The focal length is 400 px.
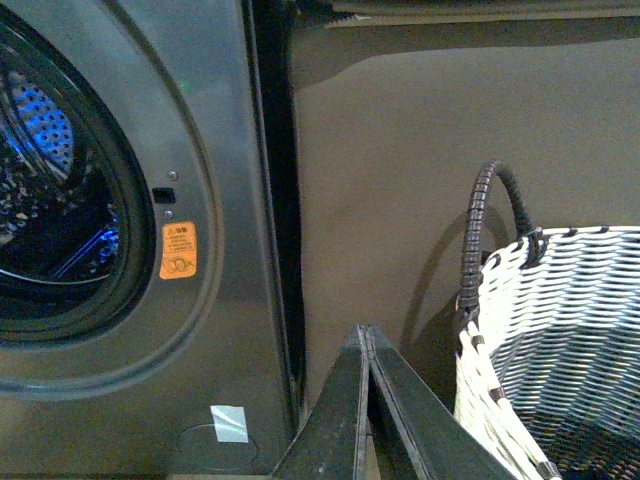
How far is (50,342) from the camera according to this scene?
1.495 feet

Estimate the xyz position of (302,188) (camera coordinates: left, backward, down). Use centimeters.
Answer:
(1.6, -36.5, -5.2)

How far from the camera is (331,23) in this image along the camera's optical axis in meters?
0.294

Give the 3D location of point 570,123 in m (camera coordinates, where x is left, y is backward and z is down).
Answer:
(-0.202, -0.318, -0.098)

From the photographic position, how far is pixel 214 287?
0.396m

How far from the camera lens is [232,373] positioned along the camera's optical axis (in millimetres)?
454

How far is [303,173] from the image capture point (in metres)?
0.356

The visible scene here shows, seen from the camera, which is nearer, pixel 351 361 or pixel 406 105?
pixel 351 361

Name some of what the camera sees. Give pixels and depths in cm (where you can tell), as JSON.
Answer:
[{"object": "yellow sticker", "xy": [177, 251], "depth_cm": 37.7}, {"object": "woven grey-and-white basket", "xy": [559, 340]}]

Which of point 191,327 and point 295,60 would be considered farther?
point 191,327

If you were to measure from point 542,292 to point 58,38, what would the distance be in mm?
463

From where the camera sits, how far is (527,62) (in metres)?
0.297

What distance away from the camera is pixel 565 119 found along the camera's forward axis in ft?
1.039

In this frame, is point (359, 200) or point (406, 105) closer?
point (406, 105)

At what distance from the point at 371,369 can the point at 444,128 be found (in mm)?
285

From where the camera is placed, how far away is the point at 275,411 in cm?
48.2

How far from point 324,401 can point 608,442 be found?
0.055 m

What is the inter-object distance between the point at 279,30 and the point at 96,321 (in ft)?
1.159
